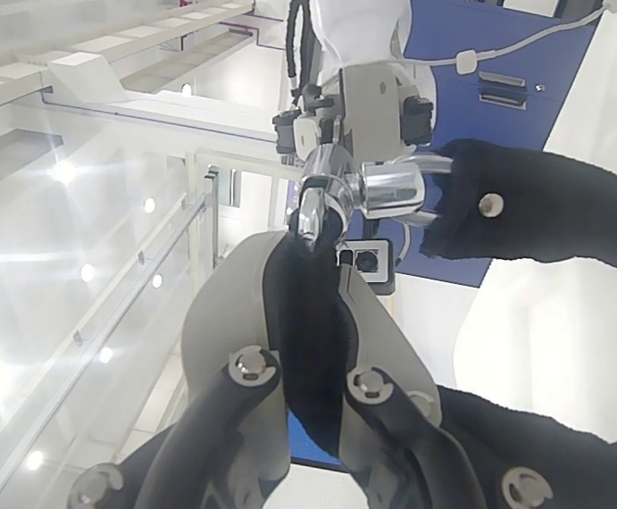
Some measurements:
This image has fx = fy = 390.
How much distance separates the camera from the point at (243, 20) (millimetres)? 5699 mm
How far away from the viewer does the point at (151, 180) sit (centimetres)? 453.5 cm
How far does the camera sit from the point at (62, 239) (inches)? 140.3 in
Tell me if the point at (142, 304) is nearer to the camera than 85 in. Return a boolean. False
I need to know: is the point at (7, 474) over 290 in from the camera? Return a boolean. False
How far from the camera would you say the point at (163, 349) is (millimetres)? 4922 mm
